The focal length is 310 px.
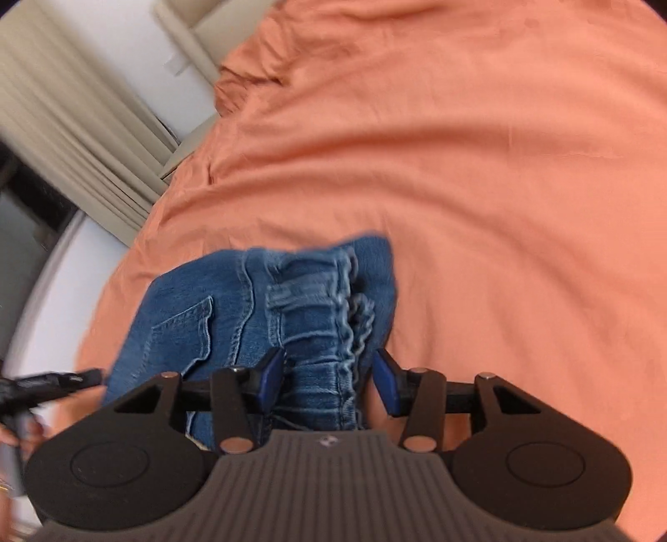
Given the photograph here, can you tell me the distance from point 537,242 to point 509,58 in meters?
0.279

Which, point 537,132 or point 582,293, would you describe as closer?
point 582,293

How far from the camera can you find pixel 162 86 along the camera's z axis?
1184 mm

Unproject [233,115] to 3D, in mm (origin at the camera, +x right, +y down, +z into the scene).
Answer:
(-255, -436, 726)

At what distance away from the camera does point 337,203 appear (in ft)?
0.925

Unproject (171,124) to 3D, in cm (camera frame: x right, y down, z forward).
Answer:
(-86.5, -84.4, 139.7)

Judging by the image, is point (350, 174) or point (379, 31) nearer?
point (350, 174)

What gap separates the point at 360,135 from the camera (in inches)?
11.90

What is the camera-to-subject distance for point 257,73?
681 mm

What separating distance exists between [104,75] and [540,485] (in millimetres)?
1841

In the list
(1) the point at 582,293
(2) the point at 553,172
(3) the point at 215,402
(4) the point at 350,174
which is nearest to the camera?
(3) the point at 215,402

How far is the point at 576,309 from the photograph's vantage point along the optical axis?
13.2 cm

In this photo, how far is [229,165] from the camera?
0.470 m

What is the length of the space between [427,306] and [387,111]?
24.6cm

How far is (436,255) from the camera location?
7.94 inches

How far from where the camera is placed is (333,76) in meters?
0.456

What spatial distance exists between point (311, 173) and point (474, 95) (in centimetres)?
19.4
